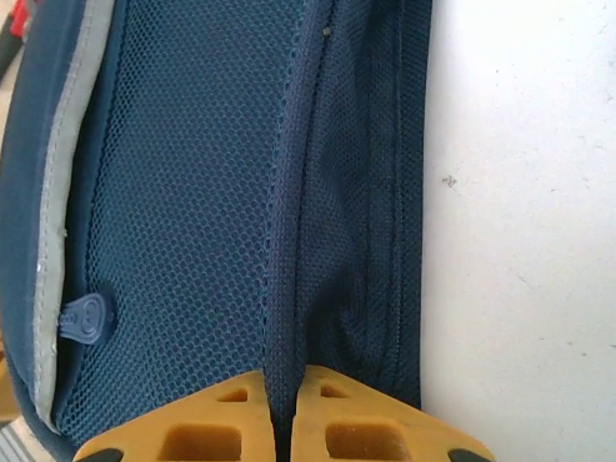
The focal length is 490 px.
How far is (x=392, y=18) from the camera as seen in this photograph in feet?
0.347

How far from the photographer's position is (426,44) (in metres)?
0.107

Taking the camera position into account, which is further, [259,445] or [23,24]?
[23,24]

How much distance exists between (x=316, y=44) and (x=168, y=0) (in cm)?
5.3

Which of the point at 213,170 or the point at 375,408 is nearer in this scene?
the point at 375,408

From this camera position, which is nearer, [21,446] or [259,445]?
[259,445]

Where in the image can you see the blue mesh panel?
(200, 169)

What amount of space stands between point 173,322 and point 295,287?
0.036m

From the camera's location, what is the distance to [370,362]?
10.3cm

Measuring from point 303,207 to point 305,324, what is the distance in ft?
0.068

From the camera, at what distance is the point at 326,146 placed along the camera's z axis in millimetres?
92

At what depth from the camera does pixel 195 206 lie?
0.357ft

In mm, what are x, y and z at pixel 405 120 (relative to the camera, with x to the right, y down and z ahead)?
(21, -24, 107)

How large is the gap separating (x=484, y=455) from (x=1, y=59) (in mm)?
570

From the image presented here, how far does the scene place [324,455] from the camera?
64 mm

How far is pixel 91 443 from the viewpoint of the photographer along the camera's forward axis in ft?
0.213

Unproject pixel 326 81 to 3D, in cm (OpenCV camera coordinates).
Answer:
(0.3, -2.8, 9.2)

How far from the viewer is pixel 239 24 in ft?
0.356
